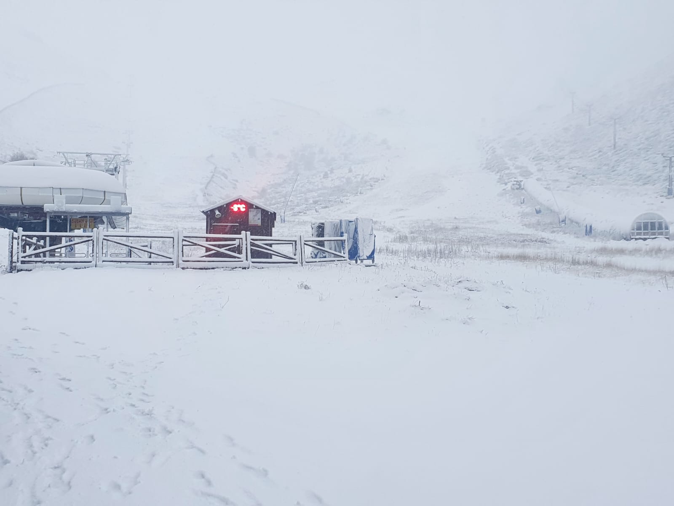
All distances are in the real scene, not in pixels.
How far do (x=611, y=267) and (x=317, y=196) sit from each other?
196 ft

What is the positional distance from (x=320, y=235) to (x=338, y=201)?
49.5 metres

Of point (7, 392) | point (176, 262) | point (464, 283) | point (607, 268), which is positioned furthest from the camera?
point (607, 268)

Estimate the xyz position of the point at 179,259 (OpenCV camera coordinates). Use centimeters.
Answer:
(-543, 24, 1459)

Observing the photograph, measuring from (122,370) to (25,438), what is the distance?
196 centimetres

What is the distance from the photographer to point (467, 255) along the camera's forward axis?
21.9 m

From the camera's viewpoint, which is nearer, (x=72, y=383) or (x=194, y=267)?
(x=72, y=383)

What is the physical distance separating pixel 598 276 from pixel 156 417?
16.2 meters

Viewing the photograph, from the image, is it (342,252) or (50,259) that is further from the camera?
(342,252)

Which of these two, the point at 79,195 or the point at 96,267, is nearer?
the point at 96,267

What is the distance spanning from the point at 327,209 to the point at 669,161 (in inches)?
1763

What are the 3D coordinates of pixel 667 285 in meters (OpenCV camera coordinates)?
(10.34, 1.02, 13.22)

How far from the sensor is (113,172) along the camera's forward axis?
37.6 metres

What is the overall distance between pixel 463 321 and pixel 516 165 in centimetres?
7583

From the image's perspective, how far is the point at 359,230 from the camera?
57.4 ft

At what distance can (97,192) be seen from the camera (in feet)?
65.3

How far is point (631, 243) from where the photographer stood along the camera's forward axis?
32.3 metres

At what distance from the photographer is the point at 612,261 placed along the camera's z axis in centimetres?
2030

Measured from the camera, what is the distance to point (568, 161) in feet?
239

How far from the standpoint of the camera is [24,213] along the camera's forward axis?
19297 millimetres

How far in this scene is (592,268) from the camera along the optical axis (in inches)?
702

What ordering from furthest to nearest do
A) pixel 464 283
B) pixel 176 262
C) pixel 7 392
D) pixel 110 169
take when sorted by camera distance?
1. pixel 110 169
2. pixel 176 262
3. pixel 464 283
4. pixel 7 392

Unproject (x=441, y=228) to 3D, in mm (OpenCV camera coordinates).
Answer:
(10518, -2486, 42656)
